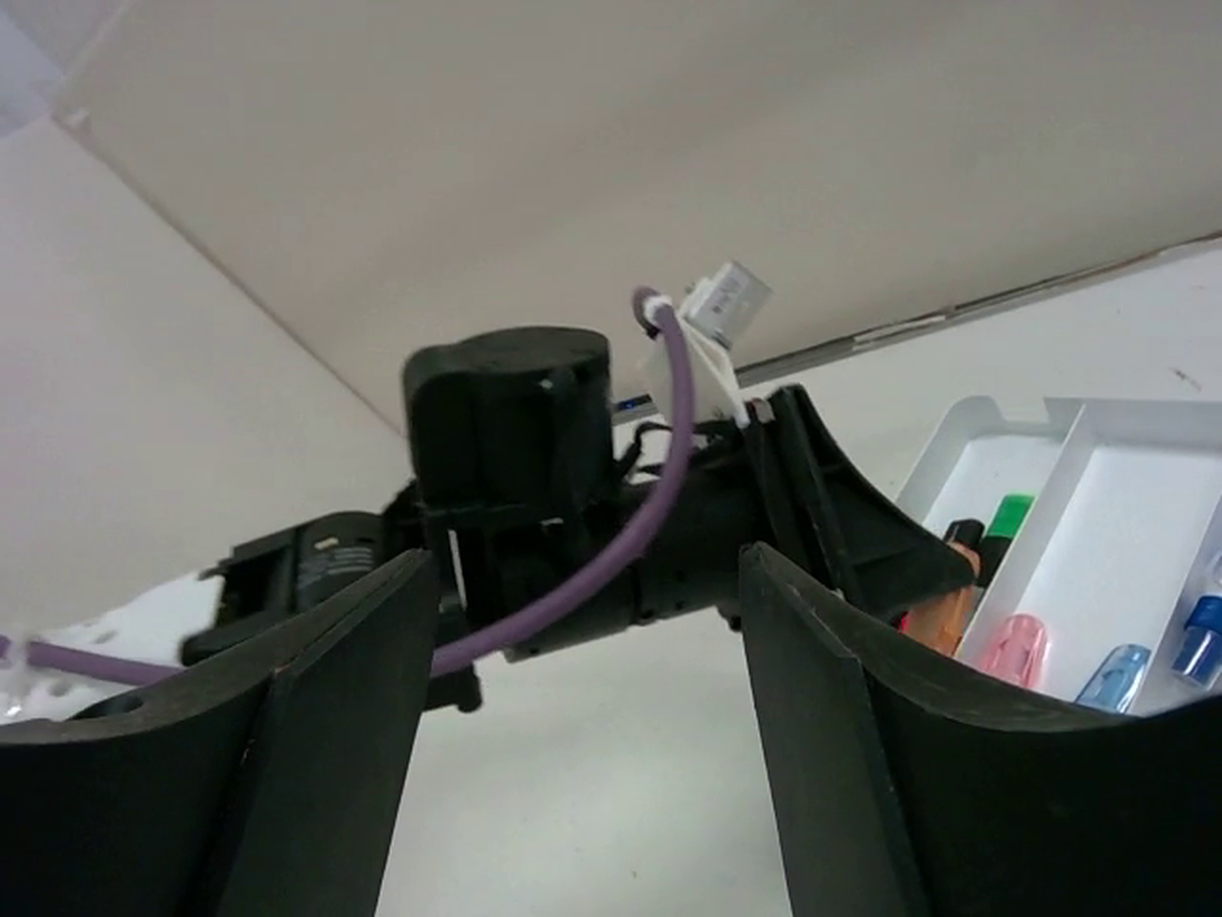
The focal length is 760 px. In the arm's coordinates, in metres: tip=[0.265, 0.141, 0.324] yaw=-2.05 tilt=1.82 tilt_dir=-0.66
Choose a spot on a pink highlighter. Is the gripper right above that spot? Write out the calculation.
Pink highlighter: pixel (1012, 658)
Spot straight below the gripper: below the picture
Offset right in the picture ≈ 0.060 m
Offset up in the picture ≈ 0.154 m
Picture right, in the arm's axes = (cos(yaw), sin(yaw)) = (cos(-2.05), sin(-2.05)) = (-0.461, -0.887)
Picture up, in the arm's axes = (-sin(yaw), cos(yaw)) = (0.887, -0.461)
Move = offset right × picture right + offset up × picture up = 0.060 × (-0.461, -0.887) + 0.154 × (0.887, -0.461) = (0.109, -0.124) m
Goal = tip + move = (0.265, 0.141) + (0.109, -0.124) = (0.374, 0.017) m
Distance to move = √(0.109² + (-0.124)²) = 0.165 m
Lined up (within 0.02 m)? 0.165 ≥ 0.02, so no
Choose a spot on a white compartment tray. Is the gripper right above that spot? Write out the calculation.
White compartment tray: pixel (1114, 549)
Spot straight below the gripper: below the picture
Offset right in the picture ≈ 0.133 m
Offset up in the picture ≈ 0.199 m
Picture right, in the arm's axes = (cos(yaw), sin(yaw)) = (cos(-2.05), sin(-2.05)) = (-0.461, -0.887)
Picture up, in the arm's axes = (-sin(yaw), cos(yaw)) = (0.887, -0.461)
Move = offset right × picture right + offset up × picture up = 0.133 × (-0.461, -0.887) + 0.199 × (0.887, -0.461) = (0.115, -0.210) m
Goal = tip + move = (0.265, 0.141) + (0.115, -0.210) = (0.380, -0.069) m
Distance to move = √(0.115² + (-0.210)²) = 0.239 m
Lined up (within 0.02 m)? 0.239 ≥ 0.02, so no
